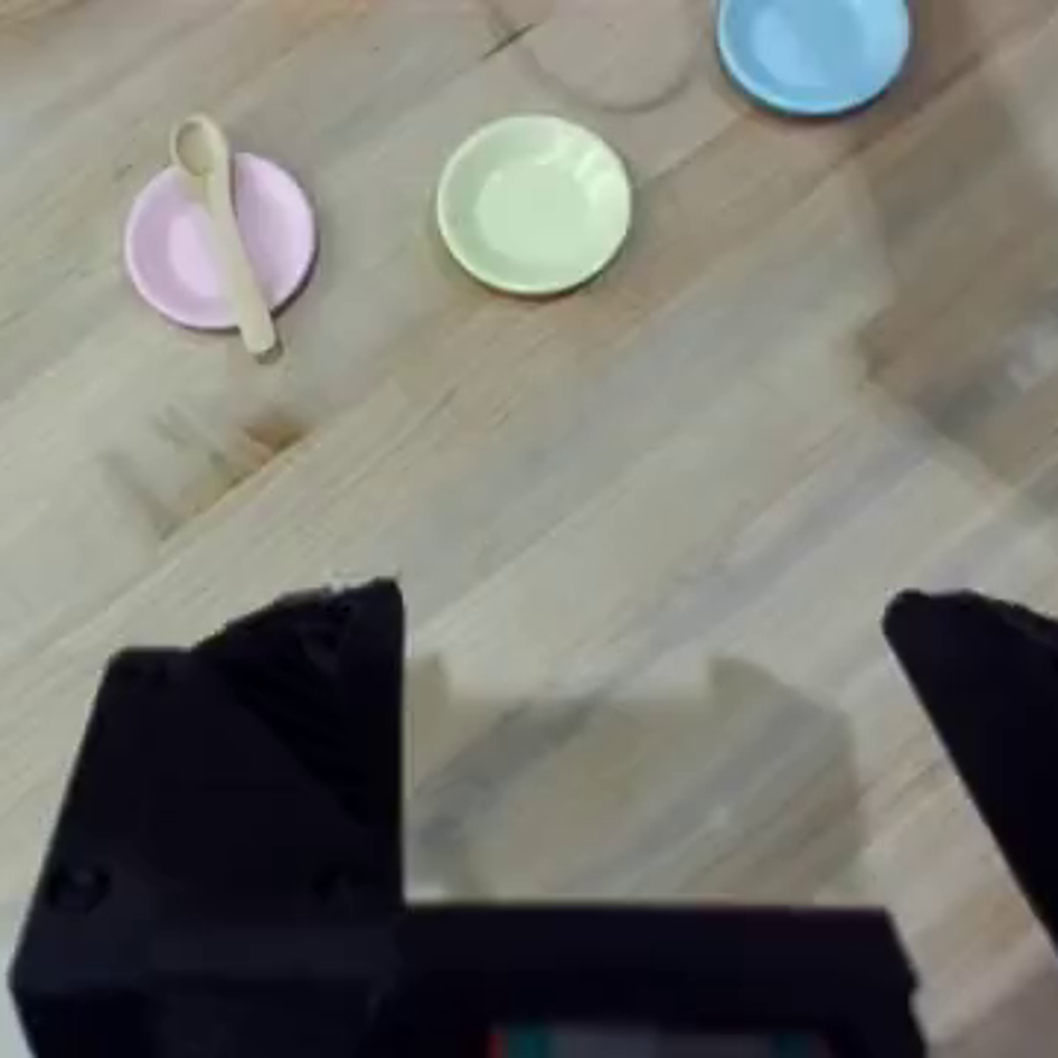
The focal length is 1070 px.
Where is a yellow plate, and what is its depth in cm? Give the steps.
Pixel: (536, 180)
Opposite edges: (439, 205), (630, 205)
Span in pixels = 630 − 439 = 191 px
Real span ≈ 7.8 cm
Distance from the camera = focal length × real span ÷ span in pixels = 1070 × 7.8 ÷ 191 = 43.7 cm
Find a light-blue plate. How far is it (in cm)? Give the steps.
Pixel: (815, 54)
Opposite edges: (724, 58), (906, 58)
Span in pixels = 906 − 724 = 182 px
Real span ≈ 7.5 cm
Distance from the camera = focal length × real span ÷ span in pixels = 1070 × 7.5 ÷ 182 = 44.1 cm
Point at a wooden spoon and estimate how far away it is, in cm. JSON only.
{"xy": [201, 151], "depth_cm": 46.2}
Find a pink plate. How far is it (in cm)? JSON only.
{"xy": [168, 245], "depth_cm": 45.0}
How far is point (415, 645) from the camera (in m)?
0.41
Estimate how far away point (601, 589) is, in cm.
41.5
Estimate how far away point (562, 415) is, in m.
0.43
